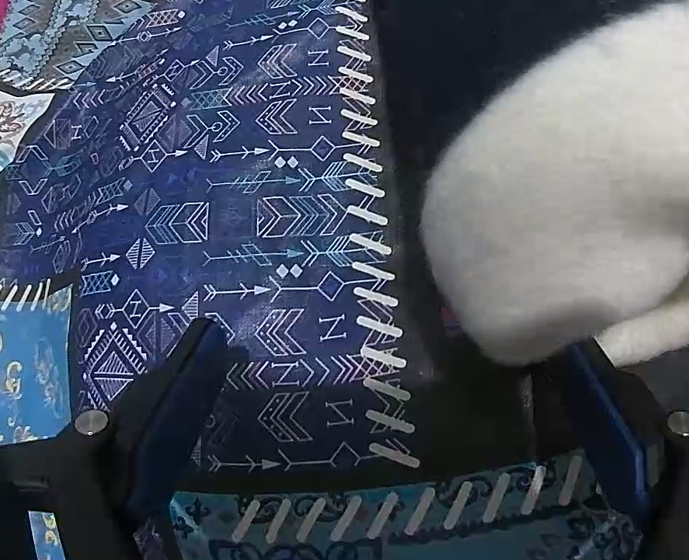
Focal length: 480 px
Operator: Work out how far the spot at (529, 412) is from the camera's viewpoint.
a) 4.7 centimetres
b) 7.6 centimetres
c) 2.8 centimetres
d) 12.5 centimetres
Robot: d
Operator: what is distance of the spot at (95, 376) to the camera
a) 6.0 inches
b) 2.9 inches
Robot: a
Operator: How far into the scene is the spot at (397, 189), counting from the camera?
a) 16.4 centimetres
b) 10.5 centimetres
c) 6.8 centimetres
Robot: a
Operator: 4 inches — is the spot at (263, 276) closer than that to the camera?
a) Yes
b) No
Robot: b
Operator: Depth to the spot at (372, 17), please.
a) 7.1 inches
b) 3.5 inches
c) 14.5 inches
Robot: a
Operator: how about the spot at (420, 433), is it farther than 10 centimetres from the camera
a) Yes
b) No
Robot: a
